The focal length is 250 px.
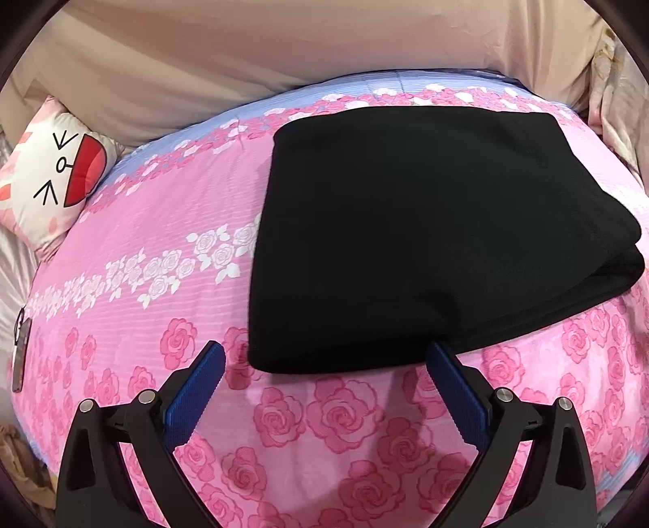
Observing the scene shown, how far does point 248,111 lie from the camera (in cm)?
39.9

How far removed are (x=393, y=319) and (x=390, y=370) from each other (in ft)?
0.125

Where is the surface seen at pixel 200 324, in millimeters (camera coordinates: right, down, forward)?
(-87, 36, 157)

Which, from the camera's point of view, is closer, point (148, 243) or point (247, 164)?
point (148, 243)

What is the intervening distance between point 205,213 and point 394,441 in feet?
0.812

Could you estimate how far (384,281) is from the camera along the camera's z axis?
0.107 metres

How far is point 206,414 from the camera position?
0.120 meters

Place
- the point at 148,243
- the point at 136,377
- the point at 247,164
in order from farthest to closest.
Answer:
1. the point at 247,164
2. the point at 148,243
3. the point at 136,377

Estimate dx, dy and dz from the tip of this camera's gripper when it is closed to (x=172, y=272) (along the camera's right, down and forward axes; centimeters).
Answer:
(-13.4, -3.5, 6.1)

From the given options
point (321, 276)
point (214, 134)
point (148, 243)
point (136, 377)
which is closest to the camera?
point (321, 276)

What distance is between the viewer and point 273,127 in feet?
1.064

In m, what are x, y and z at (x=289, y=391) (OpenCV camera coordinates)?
(-0.020, 0.063, 0.123)

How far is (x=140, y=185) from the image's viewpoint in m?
0.336

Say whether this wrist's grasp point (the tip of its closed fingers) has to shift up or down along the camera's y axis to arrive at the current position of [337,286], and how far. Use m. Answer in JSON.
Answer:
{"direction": "up", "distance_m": 0.029}

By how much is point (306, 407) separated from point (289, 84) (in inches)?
20.88

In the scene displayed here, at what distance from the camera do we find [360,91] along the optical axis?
1.182 feet

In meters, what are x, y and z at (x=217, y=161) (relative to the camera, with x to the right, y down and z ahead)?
(-0.149, -0.152, 0.296)

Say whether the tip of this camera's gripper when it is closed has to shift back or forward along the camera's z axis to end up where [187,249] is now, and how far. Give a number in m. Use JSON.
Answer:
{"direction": "forward", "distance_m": 0.074}

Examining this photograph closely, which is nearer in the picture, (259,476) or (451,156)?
(259,476)

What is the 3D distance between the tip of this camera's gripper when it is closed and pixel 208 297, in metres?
0.096

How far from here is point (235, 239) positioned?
19.7cm

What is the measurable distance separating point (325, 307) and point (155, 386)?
0.458 ft

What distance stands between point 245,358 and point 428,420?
10.8 cm

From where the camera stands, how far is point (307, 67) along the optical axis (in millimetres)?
352

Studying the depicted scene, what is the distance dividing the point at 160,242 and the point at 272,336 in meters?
0.196

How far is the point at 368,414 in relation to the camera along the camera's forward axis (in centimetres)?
11.1

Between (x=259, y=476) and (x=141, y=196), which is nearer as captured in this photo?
(x=259, y=476)
